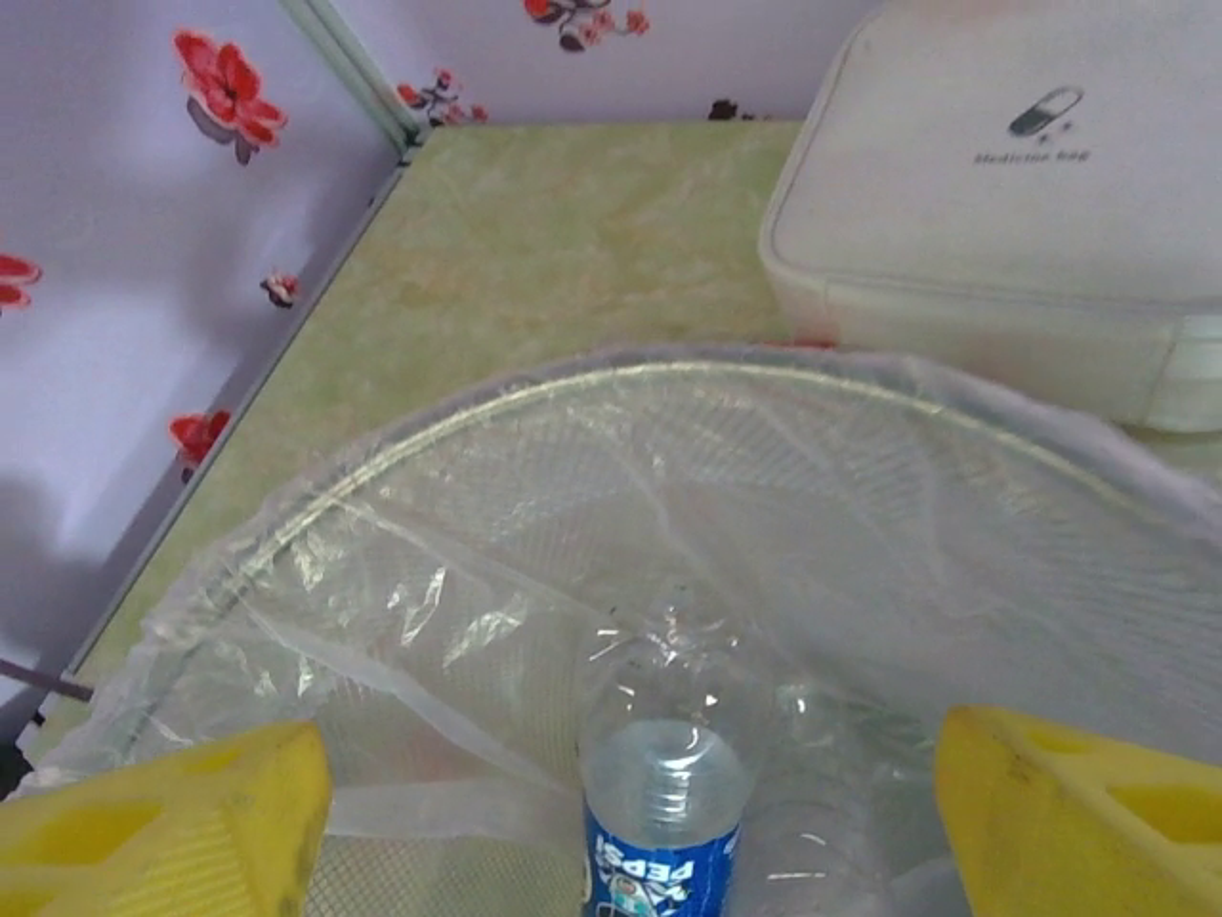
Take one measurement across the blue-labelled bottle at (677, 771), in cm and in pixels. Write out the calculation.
Physical size ≈ 6.1 cm
Edge pixels: (581, 771), (757, 771)
Apparent size = 757 − 581 = 176 px
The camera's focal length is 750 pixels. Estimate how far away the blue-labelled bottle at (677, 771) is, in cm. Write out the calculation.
Depth = focal length × physical size ÷ apparent size = 750 × 6.1 ÷ 176 = 26.0 cm
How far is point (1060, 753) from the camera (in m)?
0.076
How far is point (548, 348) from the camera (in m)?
0.574
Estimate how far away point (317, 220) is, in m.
0.808
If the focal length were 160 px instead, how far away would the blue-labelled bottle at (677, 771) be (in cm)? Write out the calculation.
Depth = focal length × physical size ÷ apparent size = 160 × 6.1 ÷ 176 = 5.5 cm
